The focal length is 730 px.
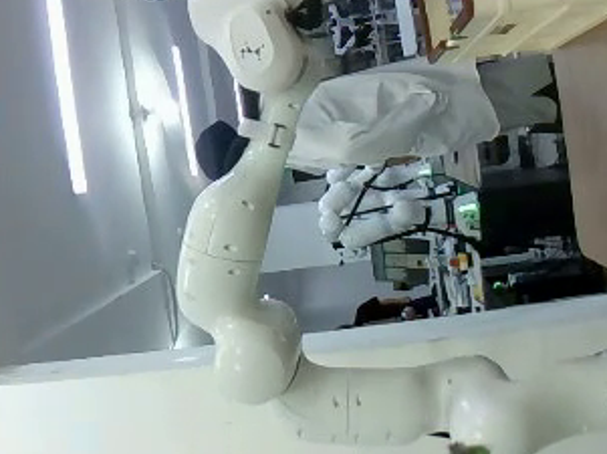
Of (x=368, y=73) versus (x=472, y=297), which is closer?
(x=368, y=73)

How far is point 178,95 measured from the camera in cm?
473.8

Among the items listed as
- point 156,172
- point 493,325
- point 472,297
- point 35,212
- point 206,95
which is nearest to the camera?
point 493,325

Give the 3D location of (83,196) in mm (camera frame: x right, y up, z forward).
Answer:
(-1000, 145, 3197)

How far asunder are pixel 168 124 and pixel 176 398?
2803mm

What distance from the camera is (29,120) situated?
2.79 m

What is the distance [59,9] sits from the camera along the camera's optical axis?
3173mm

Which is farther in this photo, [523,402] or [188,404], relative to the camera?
[188,404]

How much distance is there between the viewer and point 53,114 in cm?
299.5

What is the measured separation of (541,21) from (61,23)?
9.331ft

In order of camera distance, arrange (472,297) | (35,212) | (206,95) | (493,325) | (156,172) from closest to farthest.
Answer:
(493,325) → (35,212) → (472,297) → (156,172) → (206,95)

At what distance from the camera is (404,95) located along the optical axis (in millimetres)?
1928

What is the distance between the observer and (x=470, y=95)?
1944 millimetres

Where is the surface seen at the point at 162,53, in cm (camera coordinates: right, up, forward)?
(-89.8, 112.6, 452.0)

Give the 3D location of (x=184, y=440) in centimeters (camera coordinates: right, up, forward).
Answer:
(-33.5, -60.5, 196.8)

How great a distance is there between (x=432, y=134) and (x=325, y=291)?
3674mm

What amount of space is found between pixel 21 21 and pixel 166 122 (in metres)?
1.68

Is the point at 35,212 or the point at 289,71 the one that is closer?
the point at 289,71

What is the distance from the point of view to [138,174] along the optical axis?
389.8cm

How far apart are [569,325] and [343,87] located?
906mm

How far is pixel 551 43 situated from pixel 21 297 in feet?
7.05

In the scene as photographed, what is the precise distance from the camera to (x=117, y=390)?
1.96 m

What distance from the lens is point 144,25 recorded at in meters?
4.28
